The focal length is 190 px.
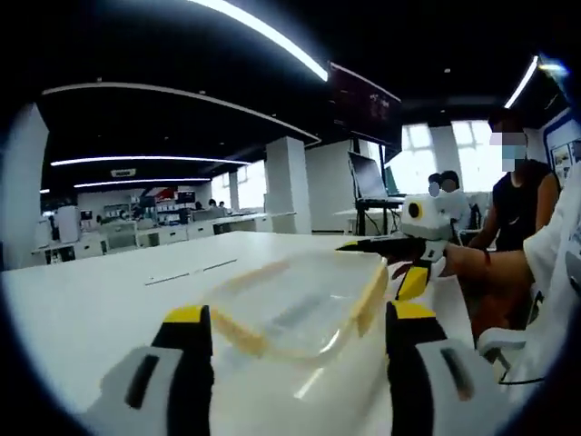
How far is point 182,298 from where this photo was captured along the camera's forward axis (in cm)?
29.0

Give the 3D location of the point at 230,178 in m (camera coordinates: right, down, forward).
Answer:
(-2.046, -1.210, 5.699)

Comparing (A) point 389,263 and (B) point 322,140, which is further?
(B) point 322,140

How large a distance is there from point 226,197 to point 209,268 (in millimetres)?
5589

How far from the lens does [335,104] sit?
0.74 meters

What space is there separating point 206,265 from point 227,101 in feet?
10.11

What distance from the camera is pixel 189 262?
53.5 cm

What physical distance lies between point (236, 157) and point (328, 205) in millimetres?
3046

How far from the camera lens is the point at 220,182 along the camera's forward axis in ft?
18.95

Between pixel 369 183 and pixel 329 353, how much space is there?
3.030 feet

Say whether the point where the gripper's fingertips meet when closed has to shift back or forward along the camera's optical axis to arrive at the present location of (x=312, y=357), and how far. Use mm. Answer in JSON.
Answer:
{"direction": "back", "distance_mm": 38}

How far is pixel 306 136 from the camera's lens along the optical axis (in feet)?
15.36

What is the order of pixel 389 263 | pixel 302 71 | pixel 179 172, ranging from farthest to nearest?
pixel 179 172
pixel 302 71
pixel 389 263

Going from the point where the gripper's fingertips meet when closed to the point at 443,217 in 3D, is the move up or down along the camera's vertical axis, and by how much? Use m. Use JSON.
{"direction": "up", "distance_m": 0.050}

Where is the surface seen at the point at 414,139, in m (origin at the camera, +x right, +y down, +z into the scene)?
(2.750, -1.788, 3.530)

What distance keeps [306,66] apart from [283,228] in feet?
10.66

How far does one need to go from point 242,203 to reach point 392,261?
18.636 feet

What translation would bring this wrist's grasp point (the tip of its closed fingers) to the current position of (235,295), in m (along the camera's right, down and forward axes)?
(-0.065, 0.039, 0.073)

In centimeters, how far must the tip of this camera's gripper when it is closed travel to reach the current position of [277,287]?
13.8

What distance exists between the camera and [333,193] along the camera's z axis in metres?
4.89

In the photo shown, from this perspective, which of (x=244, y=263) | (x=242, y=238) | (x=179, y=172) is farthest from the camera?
(x=179, y=172)

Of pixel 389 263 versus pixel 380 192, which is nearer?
pixel 389 263

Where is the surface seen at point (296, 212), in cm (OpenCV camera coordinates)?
(2.7, -11.3, 439.4)

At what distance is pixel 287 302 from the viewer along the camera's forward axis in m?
0.27

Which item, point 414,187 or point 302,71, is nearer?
point 302,71

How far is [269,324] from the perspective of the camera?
22.4 cm

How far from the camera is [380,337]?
0.17 metres
